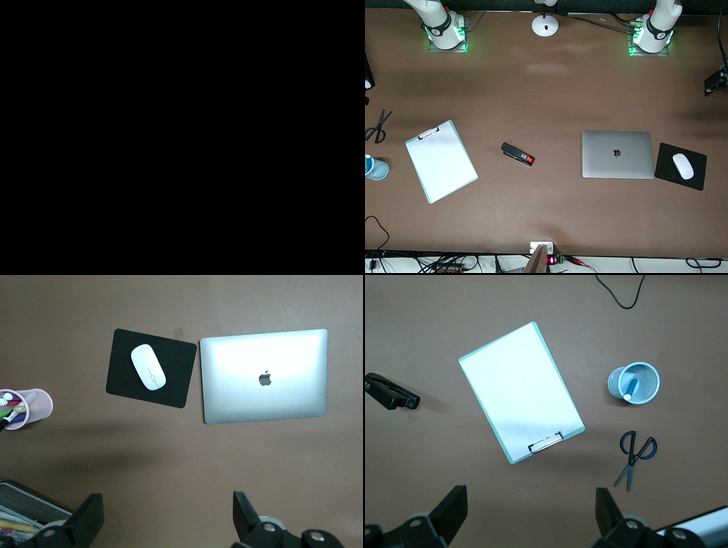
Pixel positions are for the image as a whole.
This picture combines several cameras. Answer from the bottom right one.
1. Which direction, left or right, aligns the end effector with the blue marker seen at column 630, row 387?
right
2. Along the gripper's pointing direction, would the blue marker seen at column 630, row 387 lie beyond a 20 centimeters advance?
yes
